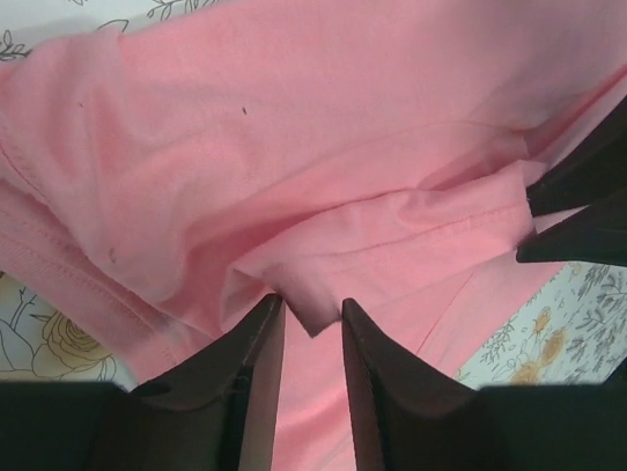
Q: Tell me the distance between the pinched pink cloth at pixel <314, 304> and the spot at <89, 171>. In metres, please. Just the number.
A: 0.080
Q: Guess how far the pinched pink cloth at pixel <314, 304> is from the lens. In metres, please. Just the number.
A: 0.154
Q: What distance separates the spot at <5, 355> from the camera? In metres, please. Just the number.
A: 0.143
Q: Which one is more in the foreground, the spot at <290, 120> or the spot at <341, 447>?
A: spot at <290, 120>
Q: i need the depth for the spot at <588, 163>
In metres, please. Just the number.
A: 0.205
Q: Which is further into the scene, the spot at <89, 171> or the spot at <336, 277>?
A: spot at <336, 277>
Q: distance from camera to the spot at <171, 31>? In metres, please. Just the number.
A: 0.137
